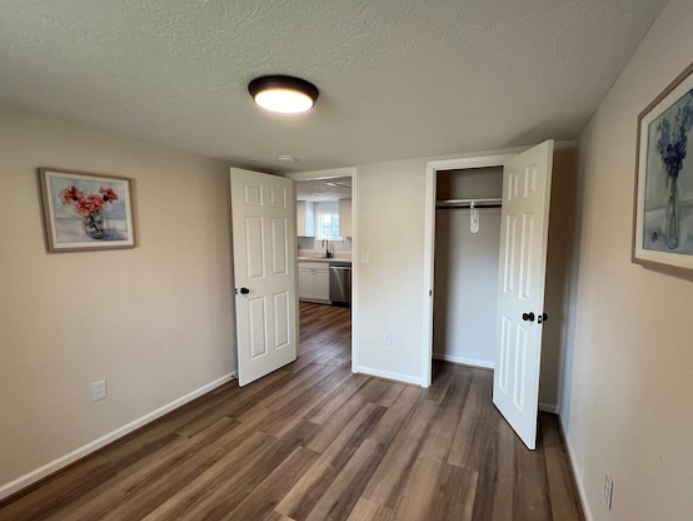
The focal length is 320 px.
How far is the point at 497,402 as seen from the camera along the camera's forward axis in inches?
98.3

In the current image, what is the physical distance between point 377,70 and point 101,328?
2272 mm

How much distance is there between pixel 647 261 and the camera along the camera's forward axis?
93cm

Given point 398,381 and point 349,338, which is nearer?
point 398,381

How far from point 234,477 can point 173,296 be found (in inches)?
55.5

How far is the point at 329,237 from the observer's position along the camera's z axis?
6.78 meters

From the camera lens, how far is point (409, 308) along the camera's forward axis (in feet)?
9.68

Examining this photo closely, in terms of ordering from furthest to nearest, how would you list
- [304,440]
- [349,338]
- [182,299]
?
[349,338]
[182,299]
[304,440]

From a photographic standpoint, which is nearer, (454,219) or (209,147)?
(209,147)

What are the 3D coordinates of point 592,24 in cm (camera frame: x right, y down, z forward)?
(78, -75, 99)

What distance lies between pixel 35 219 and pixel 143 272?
666 mm

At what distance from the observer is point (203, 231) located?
281 centimetres

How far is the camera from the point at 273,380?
3111 mm

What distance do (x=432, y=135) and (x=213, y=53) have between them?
1.42m

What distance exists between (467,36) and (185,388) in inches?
119

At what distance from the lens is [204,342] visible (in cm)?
287

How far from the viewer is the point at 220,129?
2.08m

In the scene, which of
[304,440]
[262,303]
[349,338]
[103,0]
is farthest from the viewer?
[349,338]

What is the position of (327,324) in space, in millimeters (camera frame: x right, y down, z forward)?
(-280, 989, 4896)

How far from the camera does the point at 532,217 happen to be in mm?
2017

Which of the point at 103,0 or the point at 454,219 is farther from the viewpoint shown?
the point at 454,219

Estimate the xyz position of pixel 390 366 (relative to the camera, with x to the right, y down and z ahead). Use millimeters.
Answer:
(443, 1035, 3097)

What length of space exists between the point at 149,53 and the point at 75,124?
46.5 inches
